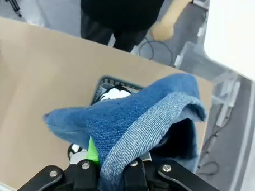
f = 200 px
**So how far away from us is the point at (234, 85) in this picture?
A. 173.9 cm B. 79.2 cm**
A

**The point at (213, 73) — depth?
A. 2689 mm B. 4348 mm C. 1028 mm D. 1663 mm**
D

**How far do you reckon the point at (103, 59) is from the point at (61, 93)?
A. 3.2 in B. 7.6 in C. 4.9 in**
B

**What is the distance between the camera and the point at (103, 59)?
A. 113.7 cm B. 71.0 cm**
B

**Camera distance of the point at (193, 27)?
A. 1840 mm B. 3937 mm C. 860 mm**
A

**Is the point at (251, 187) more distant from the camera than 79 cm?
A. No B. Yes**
B

